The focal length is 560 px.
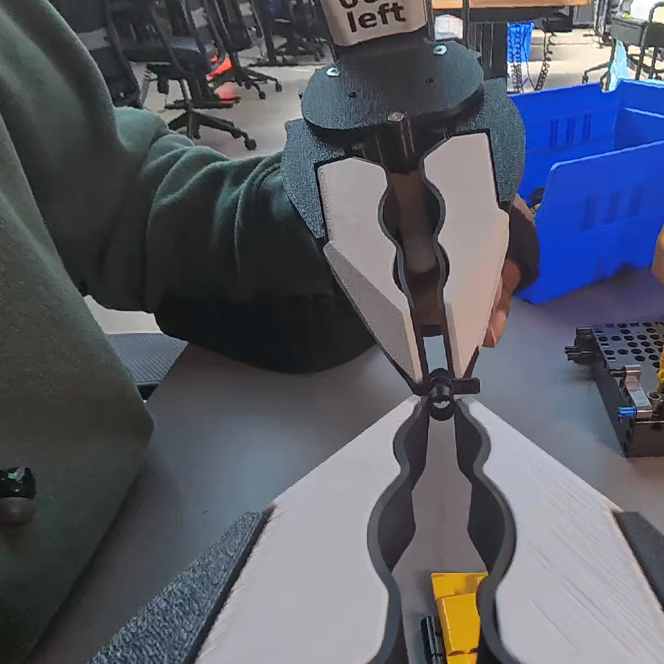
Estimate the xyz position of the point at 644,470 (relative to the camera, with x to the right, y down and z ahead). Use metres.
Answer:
(0.161, 0.070, 0.254)

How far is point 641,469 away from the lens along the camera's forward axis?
25.4 centimetres

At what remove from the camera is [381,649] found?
0.212 ft

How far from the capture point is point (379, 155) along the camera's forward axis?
0.24 m

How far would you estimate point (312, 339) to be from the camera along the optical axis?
0.39 meters

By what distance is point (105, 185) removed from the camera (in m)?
0.40

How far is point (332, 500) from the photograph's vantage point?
0.313 feet

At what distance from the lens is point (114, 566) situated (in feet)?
0.86

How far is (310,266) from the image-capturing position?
1.185 ft

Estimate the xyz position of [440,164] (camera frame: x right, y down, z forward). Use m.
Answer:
(0.042, -0.057, 0.215)

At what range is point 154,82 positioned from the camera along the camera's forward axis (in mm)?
4846
